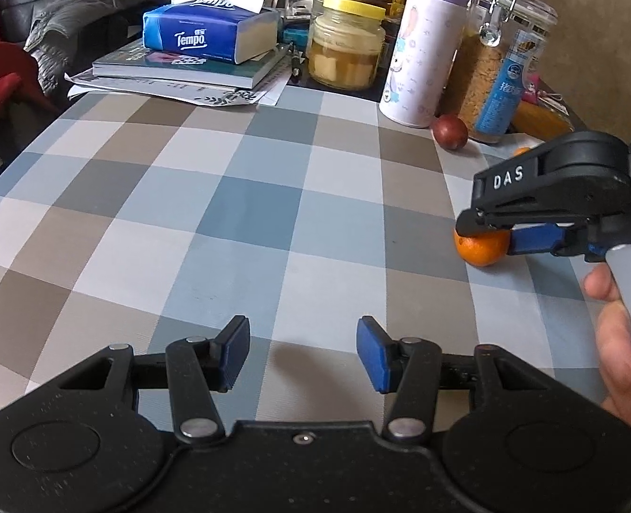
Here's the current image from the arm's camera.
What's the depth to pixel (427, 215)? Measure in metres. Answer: 0.269 metres
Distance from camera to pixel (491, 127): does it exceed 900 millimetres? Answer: no
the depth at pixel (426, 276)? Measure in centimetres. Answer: 22.9 centimetres
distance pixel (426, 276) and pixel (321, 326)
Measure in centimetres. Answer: 8.3 centimetres
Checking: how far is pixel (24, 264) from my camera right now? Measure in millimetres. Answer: 180 millimetres
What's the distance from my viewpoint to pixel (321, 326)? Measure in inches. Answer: 7.6 inches
